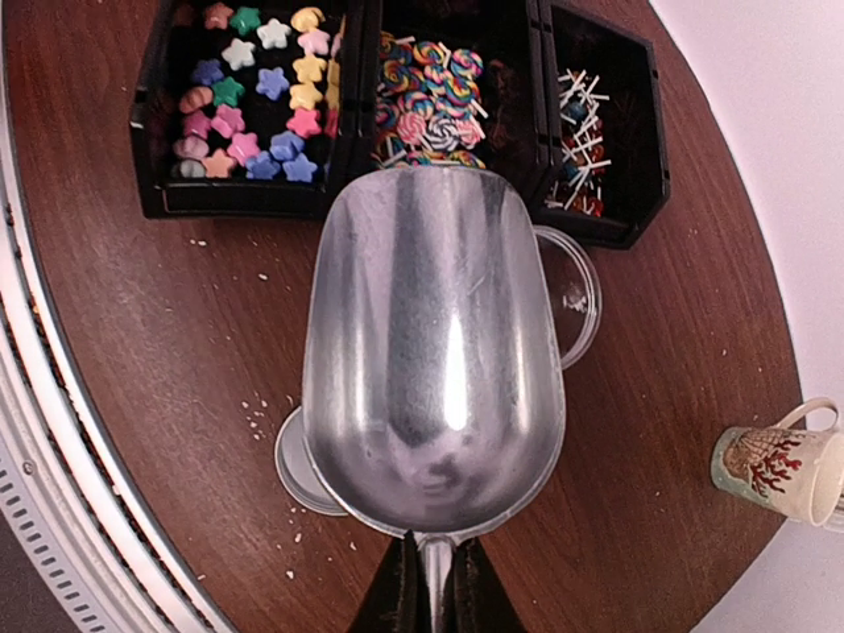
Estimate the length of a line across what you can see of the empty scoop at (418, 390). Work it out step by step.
Real size ~ 5.9 cm
Opposite edges: (305, 357), (563, 432)
Apparent size = sqrt((563 - 305)**2 + (432 - 357)**2) = 269 px
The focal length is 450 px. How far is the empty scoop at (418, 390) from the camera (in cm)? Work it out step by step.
Depth = focal length * real size / apparent size = 450 * 5.9 / 269 = 9.9 cm
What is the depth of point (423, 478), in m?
0.086
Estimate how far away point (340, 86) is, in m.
0.218
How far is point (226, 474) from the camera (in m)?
0.277
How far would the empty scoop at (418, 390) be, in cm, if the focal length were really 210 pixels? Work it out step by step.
Depth = focal length * real size / apparent size = 210 * 5.9 / 269 = 4.6 cm
